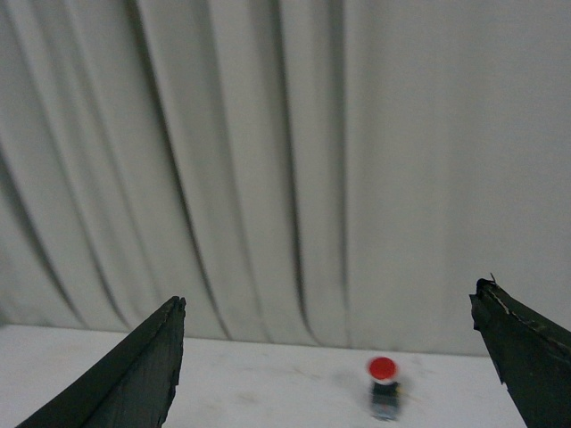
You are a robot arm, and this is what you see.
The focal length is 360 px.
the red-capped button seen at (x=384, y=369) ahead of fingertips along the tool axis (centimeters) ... 22.1
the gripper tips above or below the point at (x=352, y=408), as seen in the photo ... above
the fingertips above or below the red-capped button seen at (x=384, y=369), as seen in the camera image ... above
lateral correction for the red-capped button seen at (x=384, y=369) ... right
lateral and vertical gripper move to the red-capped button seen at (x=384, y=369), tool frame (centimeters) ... 11.7 right and 32.7 down
